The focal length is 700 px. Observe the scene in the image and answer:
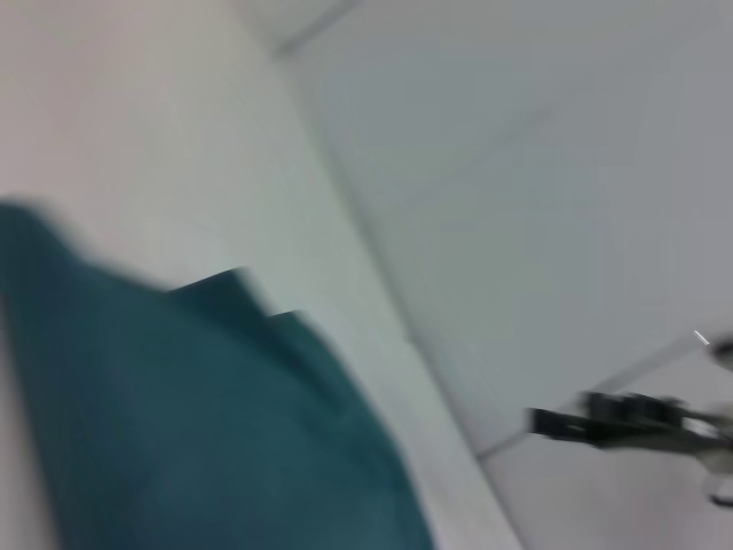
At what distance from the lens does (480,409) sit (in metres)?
0.93

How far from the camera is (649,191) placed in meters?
0.91

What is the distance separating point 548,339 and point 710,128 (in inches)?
13.30

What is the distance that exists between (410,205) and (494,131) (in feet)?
0.52

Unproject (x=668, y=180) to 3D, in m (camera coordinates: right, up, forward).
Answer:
(0.397, 0.128, 0.905)

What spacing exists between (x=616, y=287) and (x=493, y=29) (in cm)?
42.5

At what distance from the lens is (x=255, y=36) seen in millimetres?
1154

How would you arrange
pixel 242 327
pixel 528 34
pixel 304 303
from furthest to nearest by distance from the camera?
pixel 528 34 > pixel 304 303 > pixel 242 327

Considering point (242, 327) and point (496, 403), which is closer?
point (242, 327)

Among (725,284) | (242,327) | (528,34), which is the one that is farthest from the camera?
(528,34)

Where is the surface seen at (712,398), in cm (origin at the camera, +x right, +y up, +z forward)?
(41.5, -13.8, 82.5)

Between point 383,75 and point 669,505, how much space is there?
72.2 centimetres

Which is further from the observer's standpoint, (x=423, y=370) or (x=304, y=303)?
(x=423, y=370)

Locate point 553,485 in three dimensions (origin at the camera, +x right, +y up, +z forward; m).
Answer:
(0.235, -0.248, 0.847)

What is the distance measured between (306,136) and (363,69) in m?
0.14

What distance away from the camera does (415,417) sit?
31.45 inches

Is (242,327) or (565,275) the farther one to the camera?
(565,275)

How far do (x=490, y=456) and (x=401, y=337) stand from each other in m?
0.20

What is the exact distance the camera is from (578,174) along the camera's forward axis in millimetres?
947

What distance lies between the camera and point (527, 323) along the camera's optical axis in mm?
932

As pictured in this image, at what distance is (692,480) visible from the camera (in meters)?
0.78

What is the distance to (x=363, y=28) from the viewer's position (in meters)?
1.13

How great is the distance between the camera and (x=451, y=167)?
3.353 ft
